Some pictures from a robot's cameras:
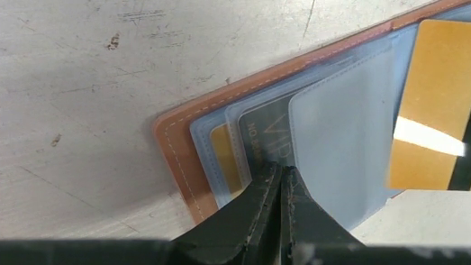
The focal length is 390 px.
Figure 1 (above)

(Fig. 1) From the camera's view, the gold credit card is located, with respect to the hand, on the right.
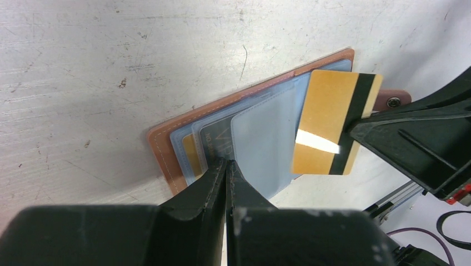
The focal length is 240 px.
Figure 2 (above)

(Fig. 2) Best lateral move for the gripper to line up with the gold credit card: right.
